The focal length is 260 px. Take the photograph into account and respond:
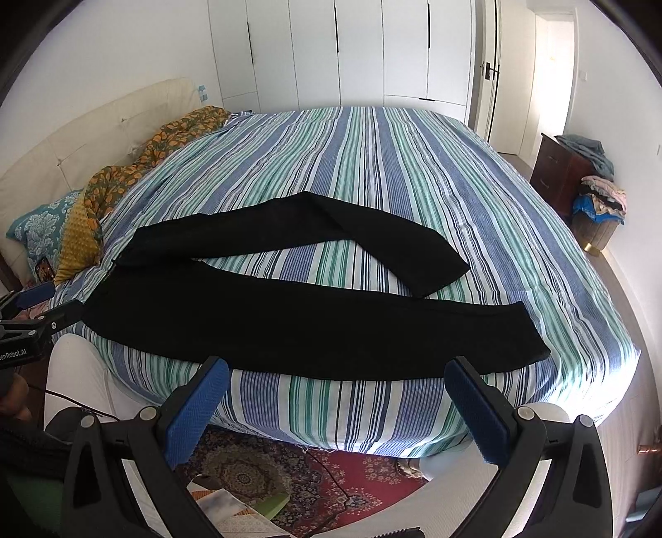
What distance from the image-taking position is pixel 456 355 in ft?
1.015

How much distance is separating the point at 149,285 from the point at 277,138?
2.951ft

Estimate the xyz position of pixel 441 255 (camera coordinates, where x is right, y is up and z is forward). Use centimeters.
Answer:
(20.0, 5.7, 44.1)

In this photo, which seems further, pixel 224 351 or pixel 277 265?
pixel 277 265

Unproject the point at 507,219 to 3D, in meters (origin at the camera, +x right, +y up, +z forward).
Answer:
(0.424, 0.161, 0.500)

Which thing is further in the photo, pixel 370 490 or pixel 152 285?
pixel 370 490

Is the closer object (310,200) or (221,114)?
(310,200)

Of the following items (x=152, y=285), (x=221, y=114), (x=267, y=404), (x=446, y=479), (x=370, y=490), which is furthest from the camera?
(x=221, y=114)

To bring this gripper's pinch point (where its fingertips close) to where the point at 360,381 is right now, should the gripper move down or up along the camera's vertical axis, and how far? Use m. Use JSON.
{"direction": "down", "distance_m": 0.083}

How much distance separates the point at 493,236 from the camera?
476mm

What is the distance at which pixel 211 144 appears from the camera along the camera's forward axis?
104.2cm

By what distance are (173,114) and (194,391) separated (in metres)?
1.764

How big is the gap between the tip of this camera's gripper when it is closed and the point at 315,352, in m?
0.212

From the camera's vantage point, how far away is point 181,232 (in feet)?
1.820

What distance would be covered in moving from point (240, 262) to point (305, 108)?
7.105ft

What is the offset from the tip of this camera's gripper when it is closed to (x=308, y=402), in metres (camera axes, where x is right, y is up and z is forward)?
(-0.032, -0.111, 0.172)

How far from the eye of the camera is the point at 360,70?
1.610 meters

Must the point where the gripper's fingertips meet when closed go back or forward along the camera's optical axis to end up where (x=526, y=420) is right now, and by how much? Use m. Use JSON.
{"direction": "back", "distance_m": 0.069}

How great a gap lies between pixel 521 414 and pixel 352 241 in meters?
0.453

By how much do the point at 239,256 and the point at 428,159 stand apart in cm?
67.3

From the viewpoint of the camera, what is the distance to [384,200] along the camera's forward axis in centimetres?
57.9

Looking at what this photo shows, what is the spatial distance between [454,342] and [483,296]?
0.363 ft

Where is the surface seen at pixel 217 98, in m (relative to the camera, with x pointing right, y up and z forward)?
(-1.098, 1.788, 1.774)

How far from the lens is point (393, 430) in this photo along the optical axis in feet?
0.978

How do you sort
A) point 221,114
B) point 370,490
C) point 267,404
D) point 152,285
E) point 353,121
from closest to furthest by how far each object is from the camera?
point 267,404 < point 152,285 < point 370,490 < point 353,121 < point 221,114

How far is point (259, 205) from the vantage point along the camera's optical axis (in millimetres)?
605

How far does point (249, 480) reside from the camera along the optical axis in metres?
0.585
